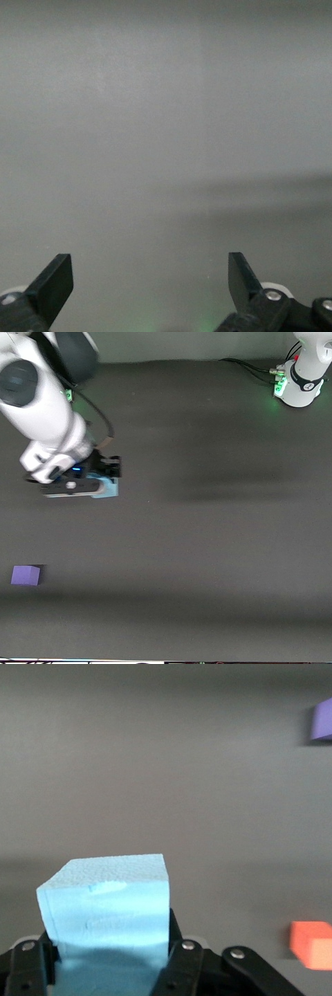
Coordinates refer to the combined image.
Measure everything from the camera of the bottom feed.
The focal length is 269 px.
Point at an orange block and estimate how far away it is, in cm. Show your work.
Location: (318, 945)
Opposite edges: (318, 921), (318, 969)
Apparent size = 969 - 921 = 48 px
Actual size ≈ 8.7 cm
Depth = focal length · actual size / apparent size = 269 · 8.7 / 48 = 48.8 cm
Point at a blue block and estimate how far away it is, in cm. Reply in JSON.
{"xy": [107, 906], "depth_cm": 11.6}
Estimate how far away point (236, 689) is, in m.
0.470
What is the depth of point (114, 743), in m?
0.501
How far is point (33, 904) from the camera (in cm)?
56.7
